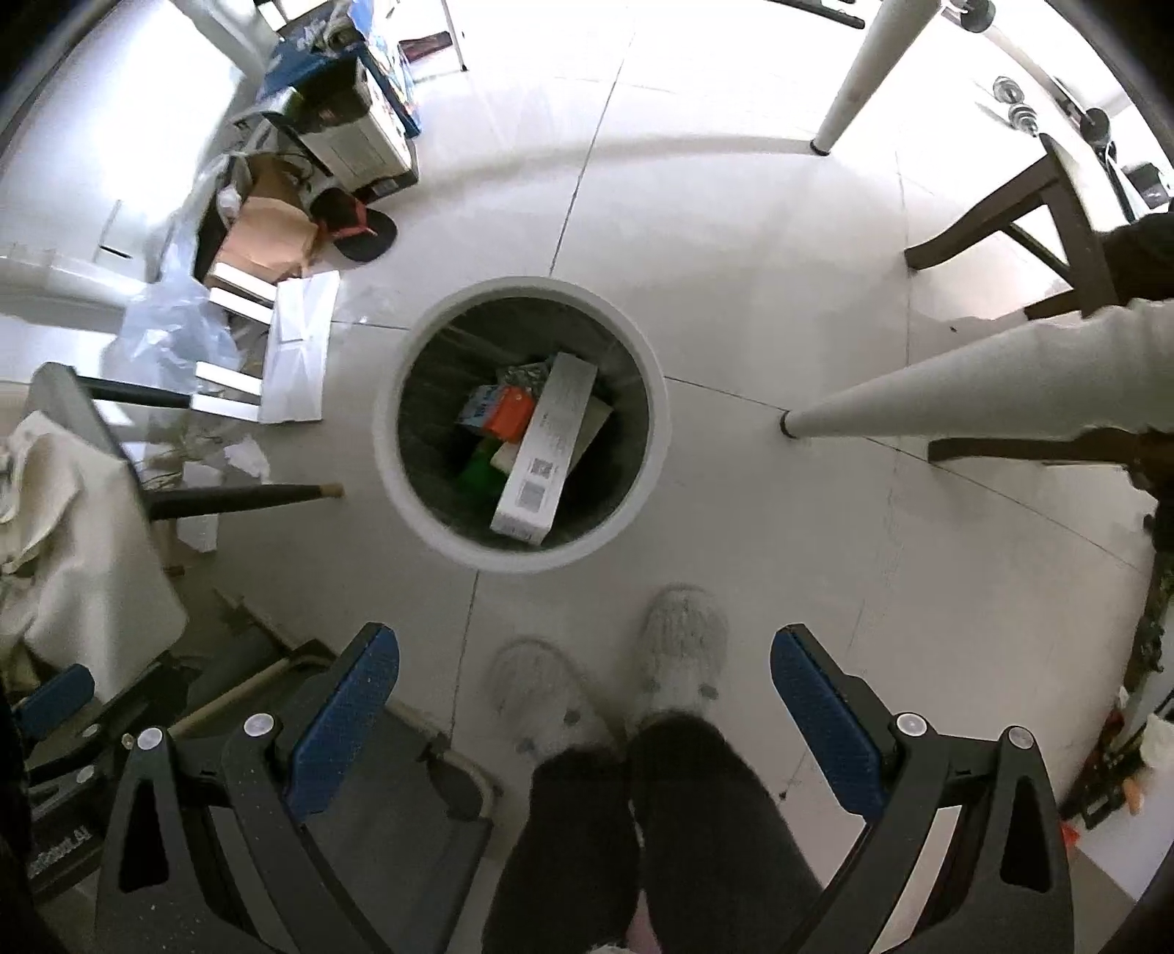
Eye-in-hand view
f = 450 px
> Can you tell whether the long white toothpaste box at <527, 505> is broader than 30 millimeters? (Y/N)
Y
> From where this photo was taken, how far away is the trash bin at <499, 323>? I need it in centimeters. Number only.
41.7
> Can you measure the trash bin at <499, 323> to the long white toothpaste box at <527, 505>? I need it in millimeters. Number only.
184
